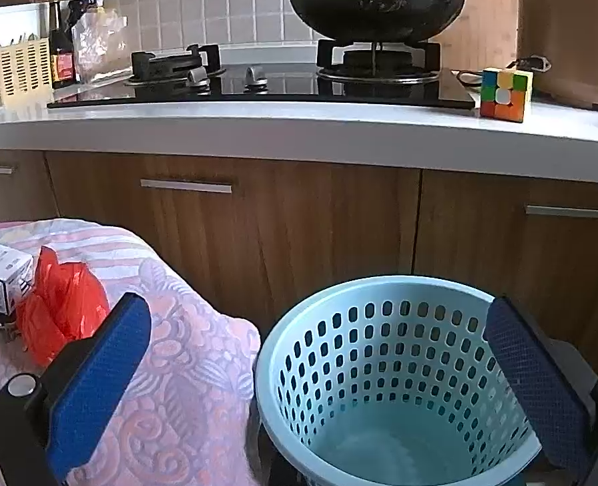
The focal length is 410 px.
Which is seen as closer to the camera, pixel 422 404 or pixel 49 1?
pixel 422 404

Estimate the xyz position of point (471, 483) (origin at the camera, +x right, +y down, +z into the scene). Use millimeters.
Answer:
(115, 173, 234)

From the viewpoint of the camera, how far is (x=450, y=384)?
0.469 meters

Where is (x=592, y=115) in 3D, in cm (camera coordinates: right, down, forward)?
(41.1, -16.5, 44.8)

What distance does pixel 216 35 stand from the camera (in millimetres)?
980

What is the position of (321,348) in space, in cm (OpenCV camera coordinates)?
(2.4, 11.8, 44.9)

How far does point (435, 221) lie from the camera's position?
18.60 inches

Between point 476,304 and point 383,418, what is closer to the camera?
point 476,304

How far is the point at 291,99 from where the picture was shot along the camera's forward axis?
1.693 ft

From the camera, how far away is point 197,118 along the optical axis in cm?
46.9

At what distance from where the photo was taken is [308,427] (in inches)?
18.10

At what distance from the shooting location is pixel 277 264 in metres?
0.565

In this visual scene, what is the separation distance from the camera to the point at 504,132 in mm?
381

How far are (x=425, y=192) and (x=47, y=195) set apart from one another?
62.2 cm

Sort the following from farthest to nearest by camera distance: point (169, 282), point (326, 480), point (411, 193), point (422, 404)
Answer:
point (422, 404)
point (411, 193)
point (169, 282)
point (326, 480)

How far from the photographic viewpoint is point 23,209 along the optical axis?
2.223 feet

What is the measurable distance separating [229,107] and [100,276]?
27.0cm

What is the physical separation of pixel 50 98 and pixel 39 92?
147mm

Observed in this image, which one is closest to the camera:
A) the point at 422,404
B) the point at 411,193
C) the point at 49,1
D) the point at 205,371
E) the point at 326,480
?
the point at 326,480

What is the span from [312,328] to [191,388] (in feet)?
0.582

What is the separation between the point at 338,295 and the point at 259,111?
23.0 cm

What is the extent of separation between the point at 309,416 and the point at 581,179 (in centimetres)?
41.4

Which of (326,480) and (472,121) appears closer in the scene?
(326,480)
